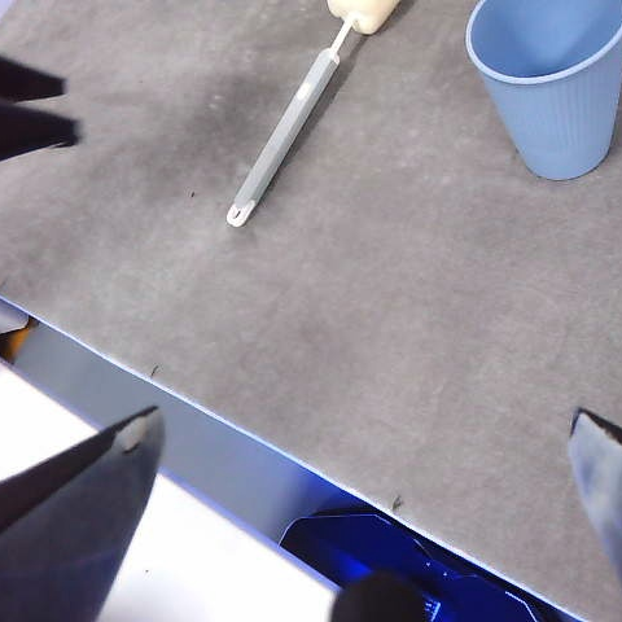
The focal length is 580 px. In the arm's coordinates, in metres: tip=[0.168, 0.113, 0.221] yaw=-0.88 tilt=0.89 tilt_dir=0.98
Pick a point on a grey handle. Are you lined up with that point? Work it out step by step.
Grey handle: pixel (322, 71)
Going straight down, the gripper lands at: (499, 531)
Gap right in the picture ≈ -0.109 m
Gap up in the picture ≈ 0.355 m
Picture right, in the arm's axes = (cos(yaw), sin(yaw)) = (cos(-0.88), sin(-0.88)) = (0.637, -0.771)
Picture up, in the arm's axes = (-sin(yaw), cos(yaw)) = (0.771, 0.637)
Move = gap right · picture right + gap up · picture up = -0.109 · (0.637, -0.771) + 0.355 · (0.771, 0.637) = (0.204, 0.310) m
Goal = tip + move = (0.168, 0.113) + (0.204, 0.310) = (0.372, 0.423) m
Length of the move = √(0.204² + 0.310²) = 0.371 m
Lined up (within 0.02 m)? 0.371 ≥ 0.02, so no
